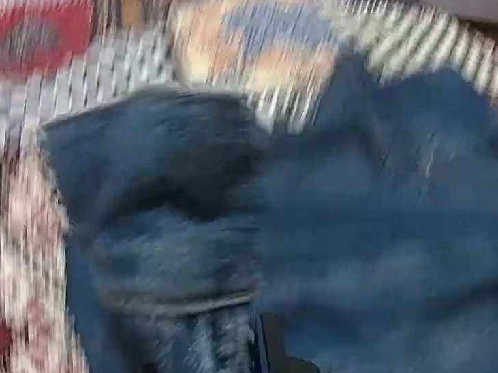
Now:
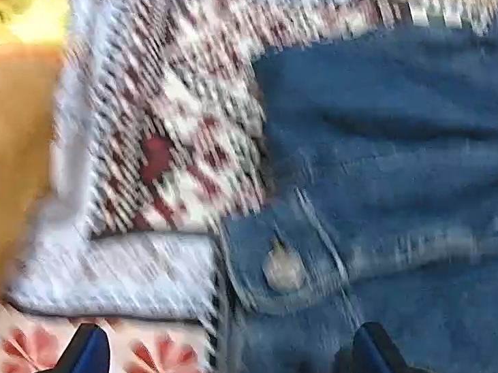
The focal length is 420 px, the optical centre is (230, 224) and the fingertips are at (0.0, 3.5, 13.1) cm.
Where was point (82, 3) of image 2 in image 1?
out of view
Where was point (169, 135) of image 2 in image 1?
[5, 324]
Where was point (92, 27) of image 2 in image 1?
out of view
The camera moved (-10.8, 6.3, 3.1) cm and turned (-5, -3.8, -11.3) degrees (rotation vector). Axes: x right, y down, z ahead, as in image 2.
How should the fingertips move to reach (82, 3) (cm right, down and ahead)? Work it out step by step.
Match in image 1: out of view, so can't triangulate
Estimated depth ≈ 24.6 cm
Right of the camera ≈ -10.2 cm
Down from the camera ≈ -15.1 cm
From the fingertips = (right, down, depth) - fingertips = (-10.2, -15.1, 24.6) - (0.0, 3.5, 13.1) = (-10.2, -18.6, 11.5) cm
If I closed now, would that point be between the fingertips? no
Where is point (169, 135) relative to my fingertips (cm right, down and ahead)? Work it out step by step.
Match in image 1: (5, 324)
Lens distortion: too large to triangulate
Estimated depth ≈ 24.0 cm
Right of the camera ≈ -3.6 cm
Down from the camera ≈ -5.2 cm
From the fingertips = (right, down, depth) - fingertips = (-3.6, -5.2, 24.0) - (0.0, 3.5, 13.1) = (-3.6, -8.7, 10.9) cm
If I closed now, would that point be between the fingertips? no
